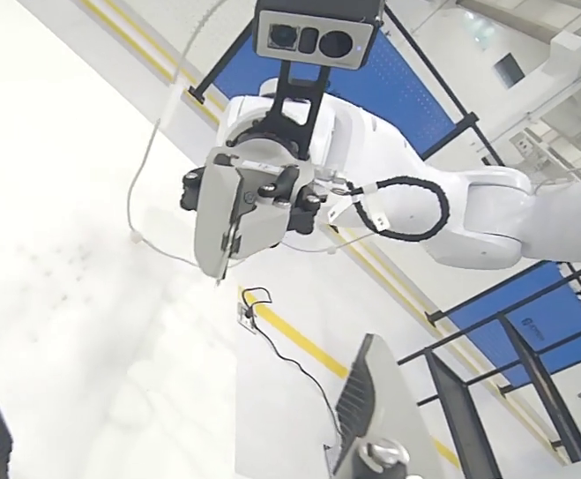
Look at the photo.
i need the depth for the spot at (367,470)
A. 16.6 centimetres B. 8.1 centimetres
B. 8.1 centimetres
Compute the depth of the spot at (90,246) in camera coordinates.
A. 20.2 centimetres B. 128.3 centimetres C. 37.4 centimetres D. 69.3 centimetres
C. 37.4 centimetres
From where the camera stands, is the spot at (567,86) or the spot at (59,437) closer?
A. the spot at (567,86) B. the spot at (59,437)
B. the spot at (59,437)
What's the range from the camera to the spot at (215,239)?
A. 32.6 centimetres B. 22.8 centimetres
B. 22.8 centimetres
Depth of the spot at (232,238) from the viewer?
A. 22.1 centimetres B. 9.8 centimetres C. 6.5 centimetres D. 14.7 centimetres
A. 22.1 centimetres
i need the depth for the spot at (43,129)
A. 80.3 centimetres B. 42.5 centimetres
B. 42.5 centimetres
